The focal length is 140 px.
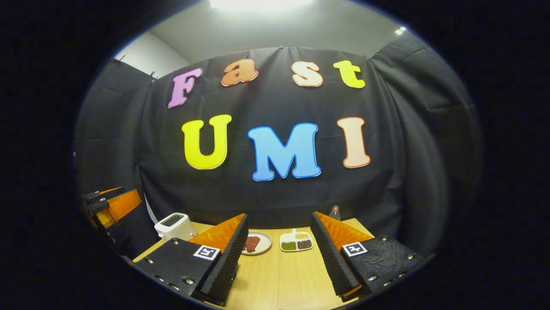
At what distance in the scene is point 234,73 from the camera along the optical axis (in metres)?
0.659

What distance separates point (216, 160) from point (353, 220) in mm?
884

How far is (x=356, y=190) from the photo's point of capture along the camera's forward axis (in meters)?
0.661

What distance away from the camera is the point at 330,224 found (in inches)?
4.38

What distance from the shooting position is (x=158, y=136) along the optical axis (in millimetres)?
673

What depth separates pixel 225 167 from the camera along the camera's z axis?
27.21 inches

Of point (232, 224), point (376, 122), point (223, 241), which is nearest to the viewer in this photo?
point (223, 241)

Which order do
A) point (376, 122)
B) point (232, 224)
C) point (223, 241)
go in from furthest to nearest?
point (376, 122) → point (232, 224) → point (223, 241)

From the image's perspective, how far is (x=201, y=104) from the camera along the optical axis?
0.662 meters

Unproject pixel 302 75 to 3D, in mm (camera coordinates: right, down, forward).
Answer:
(159, -555, 672)

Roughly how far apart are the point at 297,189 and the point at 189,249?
26.25 inches

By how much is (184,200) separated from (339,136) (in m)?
0.998

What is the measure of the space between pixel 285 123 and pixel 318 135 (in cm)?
18.6

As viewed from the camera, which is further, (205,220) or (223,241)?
(205,220)

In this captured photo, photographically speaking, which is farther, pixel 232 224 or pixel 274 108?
pixel 274 108

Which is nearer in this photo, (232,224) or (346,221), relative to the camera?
(232,224)

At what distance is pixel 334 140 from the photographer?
668 millimetres

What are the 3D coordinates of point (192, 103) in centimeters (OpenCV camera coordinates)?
(-50.6, -37.8, 66.2)

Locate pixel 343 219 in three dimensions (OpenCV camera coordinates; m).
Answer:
(0.407, 0.413, 0.679)

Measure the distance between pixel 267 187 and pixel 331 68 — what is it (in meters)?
0.928

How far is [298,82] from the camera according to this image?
672mm

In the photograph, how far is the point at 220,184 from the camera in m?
0.694

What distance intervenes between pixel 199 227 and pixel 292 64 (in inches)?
51.11
